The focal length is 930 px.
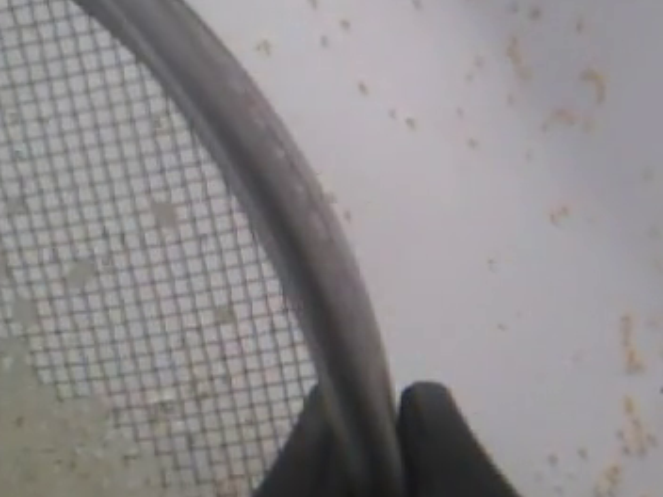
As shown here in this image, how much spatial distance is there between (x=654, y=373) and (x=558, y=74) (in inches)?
2.23

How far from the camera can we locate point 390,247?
0.171 m

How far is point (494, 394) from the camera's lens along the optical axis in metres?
0.168

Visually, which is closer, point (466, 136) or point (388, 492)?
point (388, 492)

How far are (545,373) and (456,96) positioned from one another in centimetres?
5.3

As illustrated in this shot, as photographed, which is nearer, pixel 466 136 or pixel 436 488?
pixel 436 488

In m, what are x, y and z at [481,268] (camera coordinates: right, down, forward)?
(0.027, 0.004, 0.169)

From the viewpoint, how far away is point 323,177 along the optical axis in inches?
6.84

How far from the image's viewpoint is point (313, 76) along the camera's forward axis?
0.175m

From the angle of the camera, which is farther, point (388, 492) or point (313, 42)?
point (313, 42)

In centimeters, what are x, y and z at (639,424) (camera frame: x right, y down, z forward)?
(5.6, 3.2, 16.6)

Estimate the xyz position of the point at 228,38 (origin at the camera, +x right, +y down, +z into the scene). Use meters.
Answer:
(-0.019, -0.040, 0.177)

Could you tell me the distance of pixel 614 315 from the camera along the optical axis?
16.6cm

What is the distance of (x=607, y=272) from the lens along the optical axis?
0.547 ft

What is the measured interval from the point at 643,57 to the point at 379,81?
48 mm

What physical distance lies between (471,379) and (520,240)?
0.027m

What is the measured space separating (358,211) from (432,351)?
0.029 metres

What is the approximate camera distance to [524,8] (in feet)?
0.554

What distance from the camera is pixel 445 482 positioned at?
0.288 ft

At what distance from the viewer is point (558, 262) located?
6.61 inches

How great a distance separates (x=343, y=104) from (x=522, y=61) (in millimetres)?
34
